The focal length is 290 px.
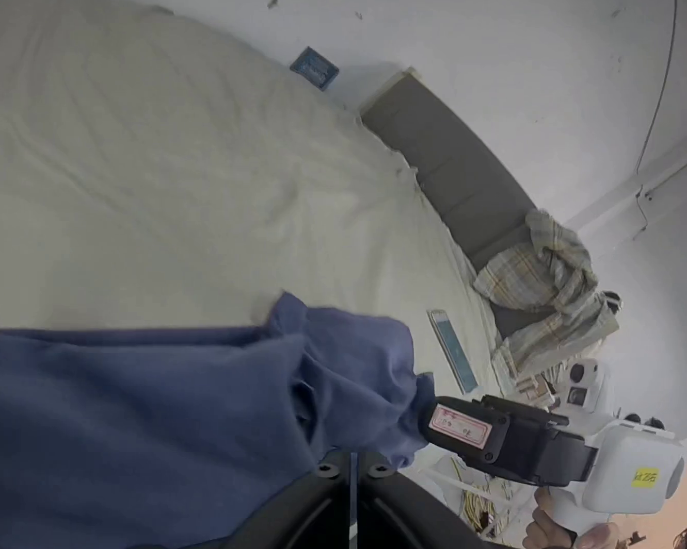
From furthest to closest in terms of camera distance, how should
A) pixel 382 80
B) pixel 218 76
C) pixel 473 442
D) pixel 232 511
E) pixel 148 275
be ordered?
pixel 382 80, pixel 218 76, pixel 148 275, pixel 473 442, pixel 232 511

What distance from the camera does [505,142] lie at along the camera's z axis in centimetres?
175.3

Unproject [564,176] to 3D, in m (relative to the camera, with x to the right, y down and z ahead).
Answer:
(2.236, -1.114, 2.396)

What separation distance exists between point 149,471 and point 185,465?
21 millimetres

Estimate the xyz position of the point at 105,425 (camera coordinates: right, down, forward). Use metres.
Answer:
(-0.124, 0.071, 0.104)

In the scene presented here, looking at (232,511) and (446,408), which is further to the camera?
(446,408)

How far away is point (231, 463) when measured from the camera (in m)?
0.123

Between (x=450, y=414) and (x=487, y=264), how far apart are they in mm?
672

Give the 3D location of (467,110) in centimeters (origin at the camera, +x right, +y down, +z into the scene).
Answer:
(67.8, -95.3, 142.5)

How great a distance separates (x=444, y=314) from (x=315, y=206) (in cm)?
32.7

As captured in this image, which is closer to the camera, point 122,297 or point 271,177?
point 122,297

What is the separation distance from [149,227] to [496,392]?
0.687 metres

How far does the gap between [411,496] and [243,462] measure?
104mm

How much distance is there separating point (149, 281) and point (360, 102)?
130.3 centimetres

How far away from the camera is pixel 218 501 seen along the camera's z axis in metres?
0.108

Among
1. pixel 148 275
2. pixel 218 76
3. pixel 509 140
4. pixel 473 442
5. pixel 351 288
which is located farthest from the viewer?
pixel 509 140

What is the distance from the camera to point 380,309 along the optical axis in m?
0.383

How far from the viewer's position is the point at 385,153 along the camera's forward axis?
0.909 metres

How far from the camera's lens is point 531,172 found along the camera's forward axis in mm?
2205

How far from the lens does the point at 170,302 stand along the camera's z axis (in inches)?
7.28

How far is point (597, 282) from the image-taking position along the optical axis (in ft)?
1.748

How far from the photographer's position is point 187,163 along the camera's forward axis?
26.6cm
